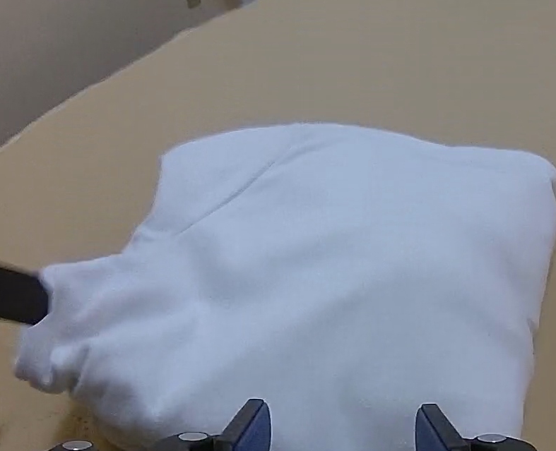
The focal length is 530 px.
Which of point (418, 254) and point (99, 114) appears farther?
point (99, 114)

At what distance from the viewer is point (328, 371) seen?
201mm

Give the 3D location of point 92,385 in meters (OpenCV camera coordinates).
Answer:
(-0.082, 0.067, 0.214)

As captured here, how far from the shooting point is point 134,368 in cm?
21.6

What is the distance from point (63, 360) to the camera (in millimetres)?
218

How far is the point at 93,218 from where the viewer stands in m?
0.438

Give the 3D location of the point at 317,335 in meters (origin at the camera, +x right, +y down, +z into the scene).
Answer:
(0.016, 0.044, 0.211)

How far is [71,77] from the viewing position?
1736 mm

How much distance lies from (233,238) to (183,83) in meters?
0.490

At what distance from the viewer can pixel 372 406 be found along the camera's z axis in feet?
0.625

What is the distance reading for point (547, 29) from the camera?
0.755m

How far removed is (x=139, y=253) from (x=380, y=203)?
124 mm

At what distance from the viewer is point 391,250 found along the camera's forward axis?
0.233 meters

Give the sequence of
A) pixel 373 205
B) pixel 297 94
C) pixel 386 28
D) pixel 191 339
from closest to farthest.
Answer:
pixel 191 339, pixel 373 205, pixel 297 94, pixel 386 28

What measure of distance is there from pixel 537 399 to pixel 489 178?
12.7 cm

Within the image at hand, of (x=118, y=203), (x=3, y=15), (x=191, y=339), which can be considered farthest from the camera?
(x=3, y=15)

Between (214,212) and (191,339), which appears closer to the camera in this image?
(191,339)

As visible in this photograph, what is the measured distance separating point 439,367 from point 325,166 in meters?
0.143

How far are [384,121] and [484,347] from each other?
343 mm

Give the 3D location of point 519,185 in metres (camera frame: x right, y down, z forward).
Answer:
(0.137, -0.025, 0.283)

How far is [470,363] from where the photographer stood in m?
0.196

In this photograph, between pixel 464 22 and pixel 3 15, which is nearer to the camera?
pixel 464 22

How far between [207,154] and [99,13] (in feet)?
5.675
